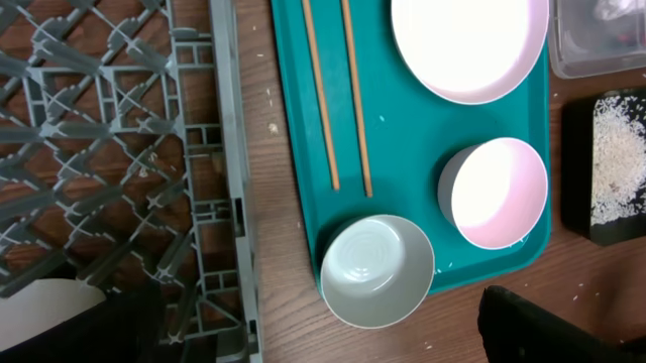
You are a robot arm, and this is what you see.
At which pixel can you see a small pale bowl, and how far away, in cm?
column 497, row 192, 38.5 cm
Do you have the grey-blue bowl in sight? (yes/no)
Yes.
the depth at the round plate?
35.4 cm.
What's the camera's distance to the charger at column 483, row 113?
Can't see any charger.
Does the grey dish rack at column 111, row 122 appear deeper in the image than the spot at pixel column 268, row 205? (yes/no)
No.
